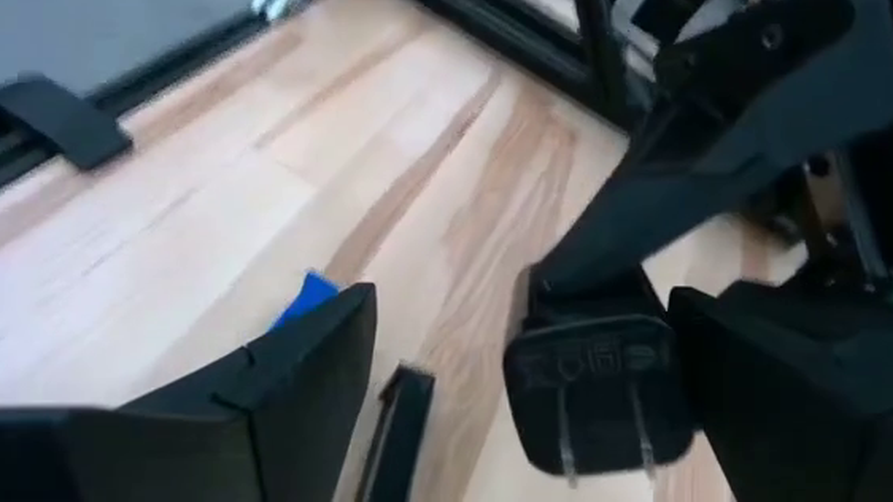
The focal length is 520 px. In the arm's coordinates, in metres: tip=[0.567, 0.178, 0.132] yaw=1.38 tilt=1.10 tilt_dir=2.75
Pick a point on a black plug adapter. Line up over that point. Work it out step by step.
Black plug adapter: pixel (595, 383)
Where the gripper would land: (526, 306)
Error right in the picture: about 0.007 m
Error up in the picture: about -0.019 m
Picture right, in the arm's axes = (cos(yaw), sin(yaw)) = (cos(1.38), sin(1.38)) = (0.190, 0.982)
Picture up, in the arm's axes = (-sin(yaw), cos(yaw)) = (-0.982, 0.190)
Move = error right * picture right + error up * picture up = 0.007 * (0.190, 0.982) + (-0.019) * (-0.982, 0.190) = (0.020, 0.003) m
New position = tip + move = (0.567, 0.178) + (0.020, 0.003) = (0.587, 0.181) m
Distance to move = sqrt(0.020^2 + 0.003^2) = 0.02022 m
Already lined up (within 0.02 m)? 0.02022 >= 0.02, so no
